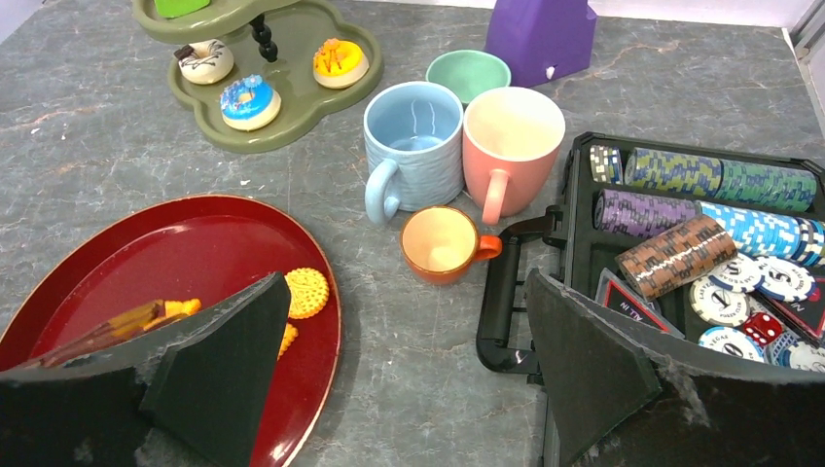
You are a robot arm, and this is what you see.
- greater camera distance (the orange cup, the green mug seen at column 468, row 73): the green mug
- closest to lens, the pink mug seen at column 511, row 136 or the blue mug seen at column 412, row 136: the pink mug
- object width the pink mug seen at column 511, row 136: 7.6 centimetres
- the orange cup width: 6.4 centimetres
- the pink mug seen at column 511, row 136 estimated length: 11.1 centimetres
